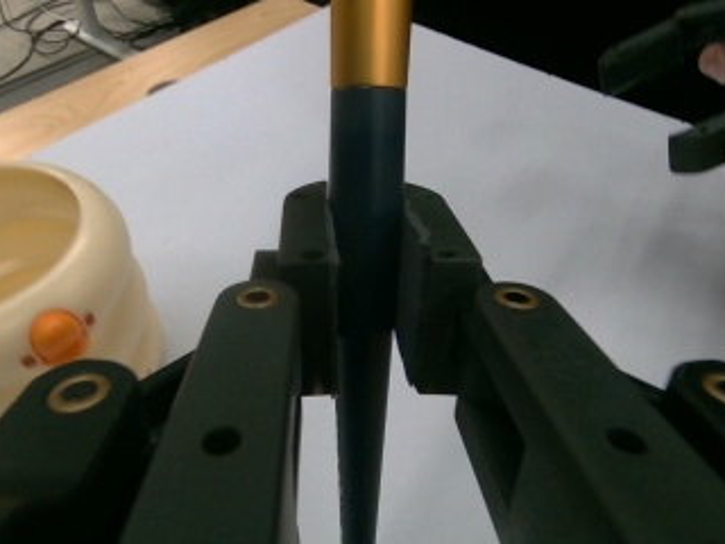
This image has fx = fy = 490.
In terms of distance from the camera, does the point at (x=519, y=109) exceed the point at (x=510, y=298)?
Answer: yep
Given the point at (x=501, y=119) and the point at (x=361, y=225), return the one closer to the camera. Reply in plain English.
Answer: The nearer one is the point at (x=361, y=225).
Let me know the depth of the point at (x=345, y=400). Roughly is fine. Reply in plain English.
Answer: Close to 11 cm.
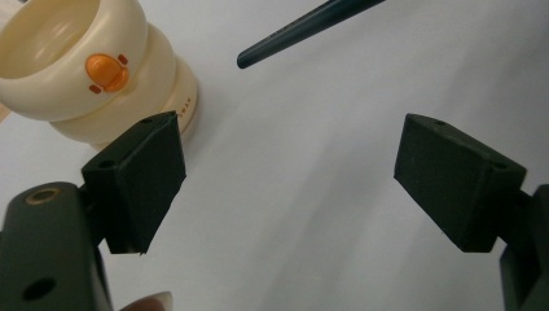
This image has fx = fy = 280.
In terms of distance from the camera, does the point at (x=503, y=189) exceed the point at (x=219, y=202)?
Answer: nope
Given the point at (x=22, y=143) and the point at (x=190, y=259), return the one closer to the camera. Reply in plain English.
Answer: The nearer one is the point at (x=190, y=259).
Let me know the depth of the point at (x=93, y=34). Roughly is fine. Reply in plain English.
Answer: Close to 15 cm.
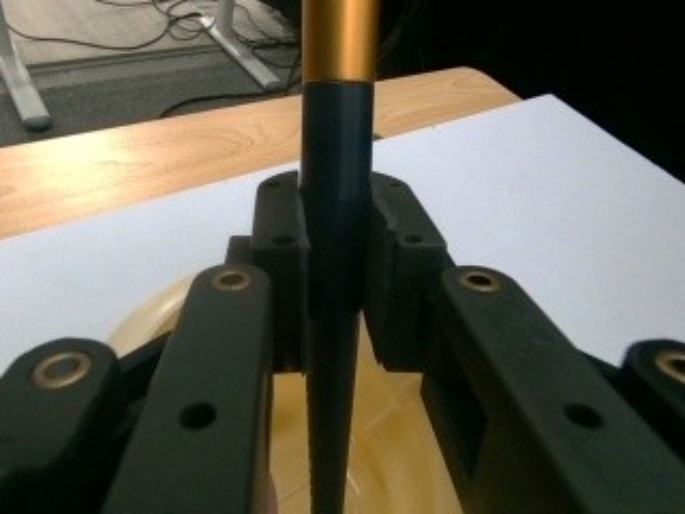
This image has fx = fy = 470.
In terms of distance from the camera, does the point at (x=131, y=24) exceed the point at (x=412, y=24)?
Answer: yep
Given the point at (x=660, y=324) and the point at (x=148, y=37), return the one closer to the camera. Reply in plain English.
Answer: The nearer one is the point at (x=660, y=324).
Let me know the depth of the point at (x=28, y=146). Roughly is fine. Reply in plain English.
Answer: Close to 28 cm.
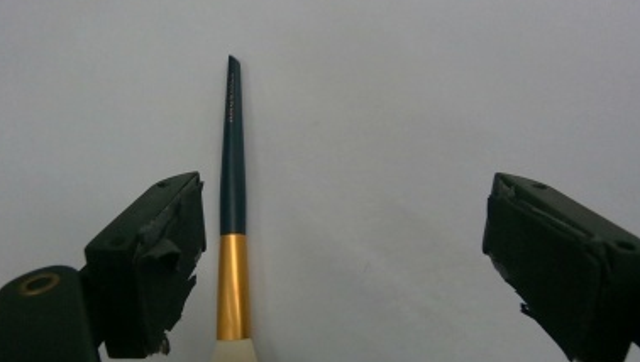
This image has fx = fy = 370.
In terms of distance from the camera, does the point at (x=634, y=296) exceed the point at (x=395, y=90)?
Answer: nope
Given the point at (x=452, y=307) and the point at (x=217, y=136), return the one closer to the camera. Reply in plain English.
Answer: The nearer one is the point at (x=452, y=307).
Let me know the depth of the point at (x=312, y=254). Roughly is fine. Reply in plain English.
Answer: Close to 18 cm.
